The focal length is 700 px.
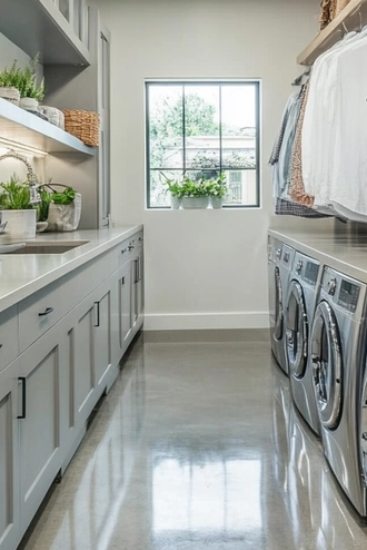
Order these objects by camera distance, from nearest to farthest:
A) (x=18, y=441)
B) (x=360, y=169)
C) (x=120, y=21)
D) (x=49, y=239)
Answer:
(x=18, y=441) < (x=360, y=169) < (x=49, y=239) < (x=120, y=21)

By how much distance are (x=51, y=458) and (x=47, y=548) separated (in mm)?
307

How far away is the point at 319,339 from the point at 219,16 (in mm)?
3698

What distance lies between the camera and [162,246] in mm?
5886

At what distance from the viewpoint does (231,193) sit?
5977 millimetres

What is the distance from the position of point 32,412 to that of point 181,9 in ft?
14.3

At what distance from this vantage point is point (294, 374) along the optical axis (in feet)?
12.0

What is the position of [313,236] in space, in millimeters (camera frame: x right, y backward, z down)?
(889, -4744, -266)

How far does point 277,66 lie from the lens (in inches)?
226

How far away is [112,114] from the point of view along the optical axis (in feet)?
19.0

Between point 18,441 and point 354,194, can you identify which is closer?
point 18,441

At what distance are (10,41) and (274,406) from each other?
8.86 feet

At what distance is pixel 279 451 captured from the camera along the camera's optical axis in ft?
10.2

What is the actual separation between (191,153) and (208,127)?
0.85ft

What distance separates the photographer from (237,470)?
115 inches

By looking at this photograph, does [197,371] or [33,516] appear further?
[197,371]

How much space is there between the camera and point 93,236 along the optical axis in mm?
4326

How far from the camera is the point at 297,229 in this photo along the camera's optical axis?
231 inches

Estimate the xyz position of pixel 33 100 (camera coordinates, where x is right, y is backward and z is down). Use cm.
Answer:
(-78, -366, -92)

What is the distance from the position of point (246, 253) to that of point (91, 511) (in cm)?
357

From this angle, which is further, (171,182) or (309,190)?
(171,182)

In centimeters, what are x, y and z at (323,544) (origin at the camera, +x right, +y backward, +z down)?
(45, -229, 86)

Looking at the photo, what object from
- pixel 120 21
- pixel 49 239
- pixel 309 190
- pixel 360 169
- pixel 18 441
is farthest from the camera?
pixel 120 21
